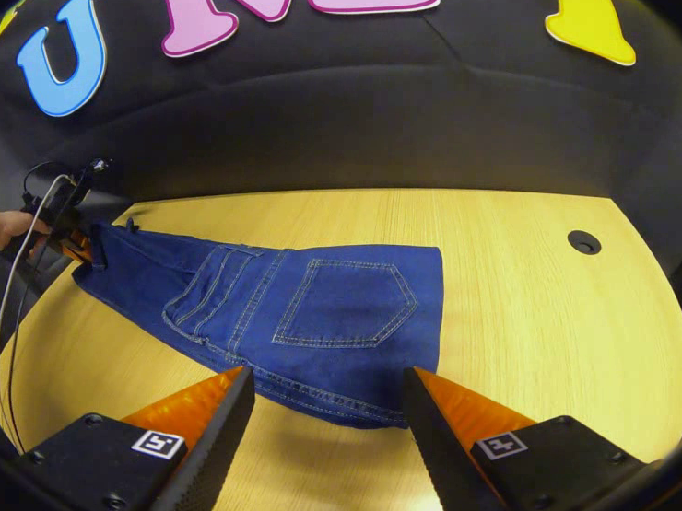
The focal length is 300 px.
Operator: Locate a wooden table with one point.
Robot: <554, 328>
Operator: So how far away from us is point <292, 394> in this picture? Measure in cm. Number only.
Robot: 22.7
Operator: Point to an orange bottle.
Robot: Not in frame.
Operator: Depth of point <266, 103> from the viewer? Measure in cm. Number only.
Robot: 34.8
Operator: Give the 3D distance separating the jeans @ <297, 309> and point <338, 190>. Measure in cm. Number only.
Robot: 27.3
